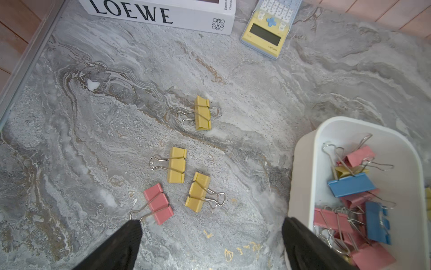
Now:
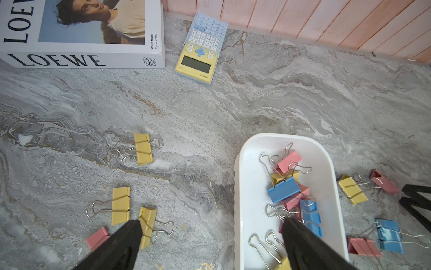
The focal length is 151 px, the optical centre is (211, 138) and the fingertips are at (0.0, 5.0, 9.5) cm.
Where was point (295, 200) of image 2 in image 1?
[361, 200]
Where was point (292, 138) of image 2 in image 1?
[376, 128]
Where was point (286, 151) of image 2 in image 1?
[360, 144]
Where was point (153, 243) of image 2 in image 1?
[203, 210]
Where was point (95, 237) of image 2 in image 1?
[151, 191]
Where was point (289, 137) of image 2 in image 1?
[373, 126]
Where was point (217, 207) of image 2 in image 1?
[271, 189]
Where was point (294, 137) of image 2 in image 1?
[378, 128]
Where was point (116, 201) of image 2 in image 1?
[174, 160]
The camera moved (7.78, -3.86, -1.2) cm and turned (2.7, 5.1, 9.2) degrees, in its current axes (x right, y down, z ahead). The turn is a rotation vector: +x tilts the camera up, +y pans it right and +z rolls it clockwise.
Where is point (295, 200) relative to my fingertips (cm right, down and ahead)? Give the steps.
Match in image 1: (361, 200)
Lens distortion: small
Corrected for the turn = (361, 200) rotated by (-2.7, -5.1, -9.2) degrees = (346, 181)
Shift in x = 346 − 295 = 51 px
Pixels from centre = 346 − 211 = 135 px
Depth = (focal length × move right − pixels from centre × move ahead) / shift = (151 × 7.78 − 135 × (-1.2)) / 51 = (1174.78 − (-162)) / 51 = 1336.78 / 51 = 26.2 cm
Right of the camera ≈ 14.5 cm
Down from the camera ≈ 10.1 cm
Offset = (right, down, depth) − fingertips = (14.5, 10.1, 26.2) − (0.0, 5.0, 9.5) = (14.5, 5.1, 16.7) cm
If I closed now, would that point be between the fingertips? no
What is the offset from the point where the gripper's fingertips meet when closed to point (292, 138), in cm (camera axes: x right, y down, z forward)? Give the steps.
Match in image 1: (376, 128)
Lens distortion: small
Corrected for the turn = (376, 128) rotated by (-2.7, -5.1, -9.2) degrees = (346, 113)
Shift in x = 346 − 292 = 54 px
Pixels from centre = 346 − 211 = 135 px
Depth = (focal length × move right − pixels from centre × move ahead) / shift = (151 × 7.78 − 135 × (-1.2)) / 54 = (1174.78 − (-162)) / 54 = 1336.78 / 54 = 24.8 cm
Right of the camera = (x − centre x) × depth / focal length = (292 − 211) × 24.8 / 151 = 13.3 cm
Down from the camera = (y − centre y) × depth / focal length = (138 − 138) × 24.8 / 151 = 0.0 cm
Offset = (right, down, depth) − fingertips = (13.3, 0.0, 24.8) − (0.0, 5.0, 9.5) = (13.3, -5.0, 15.3) cm
If I closed now, would that point be between the fingertips? no
